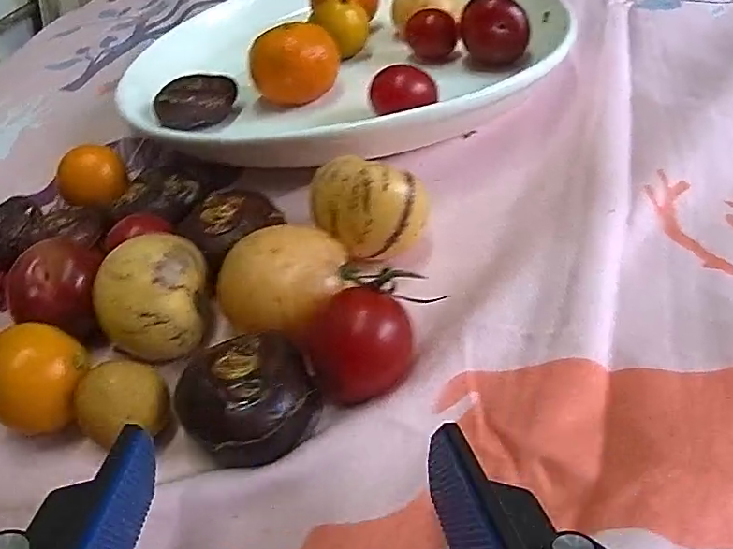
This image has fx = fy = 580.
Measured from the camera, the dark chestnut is 6 in away.
